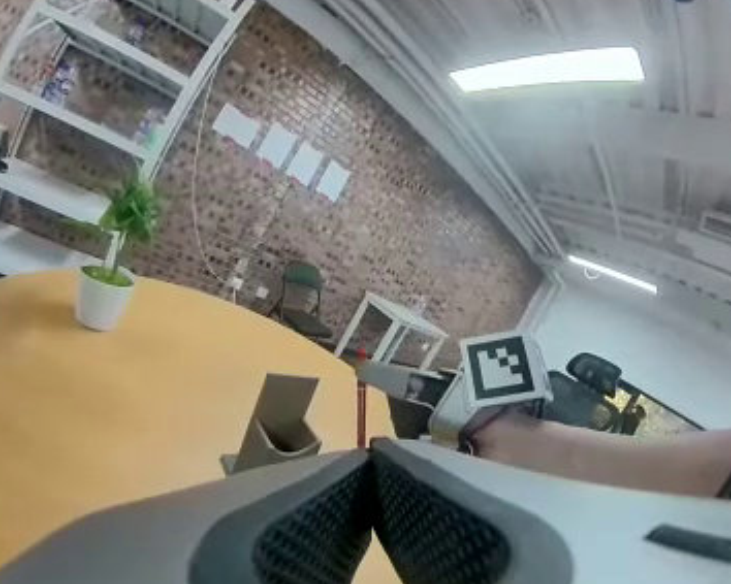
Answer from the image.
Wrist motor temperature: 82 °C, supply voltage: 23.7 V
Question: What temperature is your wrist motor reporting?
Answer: 82 °C

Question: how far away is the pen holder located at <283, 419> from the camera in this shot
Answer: 1.3 feet.

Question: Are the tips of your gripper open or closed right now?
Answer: Closed, or nearly so

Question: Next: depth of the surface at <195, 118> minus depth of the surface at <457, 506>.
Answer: 5.7 feet.

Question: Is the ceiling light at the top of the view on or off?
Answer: The ceiling light is on.

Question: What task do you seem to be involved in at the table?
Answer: Putting a pen-like stick into a holder

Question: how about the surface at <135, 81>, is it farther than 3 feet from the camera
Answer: Yes.

